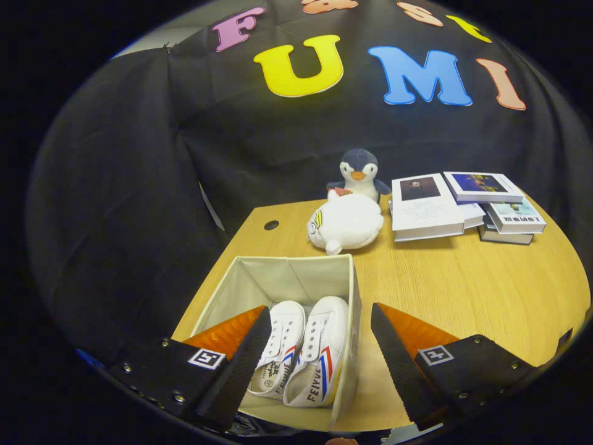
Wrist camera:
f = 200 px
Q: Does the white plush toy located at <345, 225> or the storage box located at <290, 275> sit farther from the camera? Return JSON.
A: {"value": "white plush toy"}
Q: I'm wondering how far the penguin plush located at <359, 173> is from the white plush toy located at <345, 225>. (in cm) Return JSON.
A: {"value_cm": 16.6}
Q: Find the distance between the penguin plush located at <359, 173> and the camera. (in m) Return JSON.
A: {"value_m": 0.487}
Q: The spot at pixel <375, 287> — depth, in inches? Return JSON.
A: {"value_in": 14.7}
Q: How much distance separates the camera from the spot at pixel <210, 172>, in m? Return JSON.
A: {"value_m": 0.867}
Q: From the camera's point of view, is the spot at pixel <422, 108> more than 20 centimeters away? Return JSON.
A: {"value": true}
